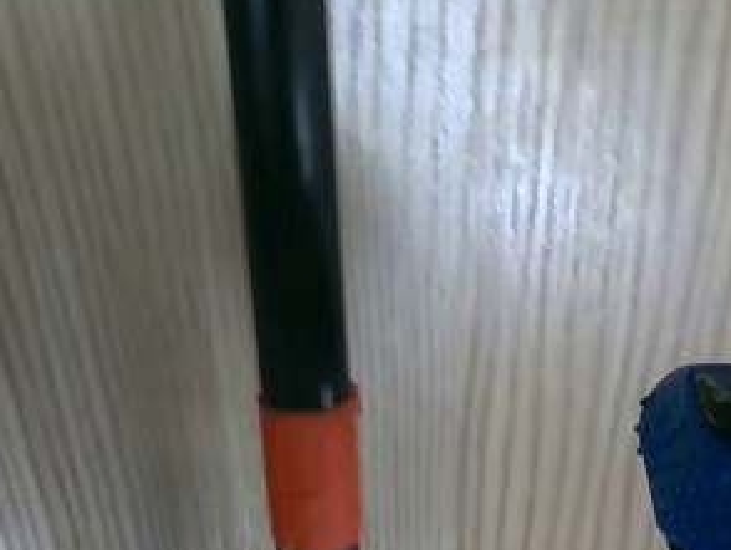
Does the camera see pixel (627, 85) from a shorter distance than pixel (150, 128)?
No
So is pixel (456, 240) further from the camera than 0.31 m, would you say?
No
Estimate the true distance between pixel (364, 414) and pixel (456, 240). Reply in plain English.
The distance is about 0.031 m.
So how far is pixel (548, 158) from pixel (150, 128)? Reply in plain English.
0.060 m or so.
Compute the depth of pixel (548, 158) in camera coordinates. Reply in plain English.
About 0.149 m from the camera.
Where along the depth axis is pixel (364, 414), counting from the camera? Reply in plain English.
The depth is 0.154 m.
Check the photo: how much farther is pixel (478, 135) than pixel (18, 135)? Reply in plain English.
By about 0.025 m.
